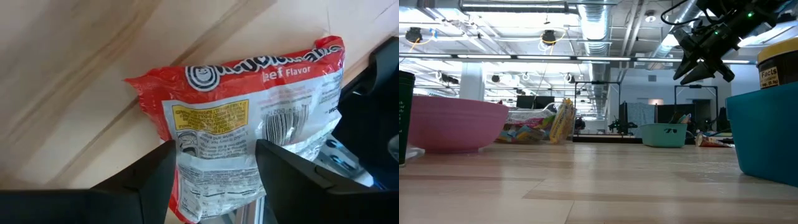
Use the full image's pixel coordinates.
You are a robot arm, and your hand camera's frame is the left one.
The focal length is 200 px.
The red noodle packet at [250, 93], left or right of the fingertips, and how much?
Right: 14 mm
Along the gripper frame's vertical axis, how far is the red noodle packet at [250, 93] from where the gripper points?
Up: 31 mm
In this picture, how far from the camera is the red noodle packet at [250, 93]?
Approx. 100 mm
